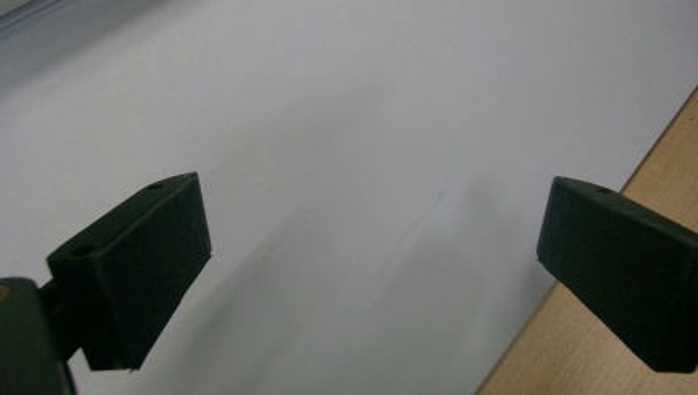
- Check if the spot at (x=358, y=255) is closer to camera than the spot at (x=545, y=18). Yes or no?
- yes
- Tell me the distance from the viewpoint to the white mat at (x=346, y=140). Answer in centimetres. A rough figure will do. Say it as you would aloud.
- fourteen centimetres
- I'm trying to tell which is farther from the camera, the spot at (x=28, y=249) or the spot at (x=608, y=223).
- the spot at (x=28, y=249)
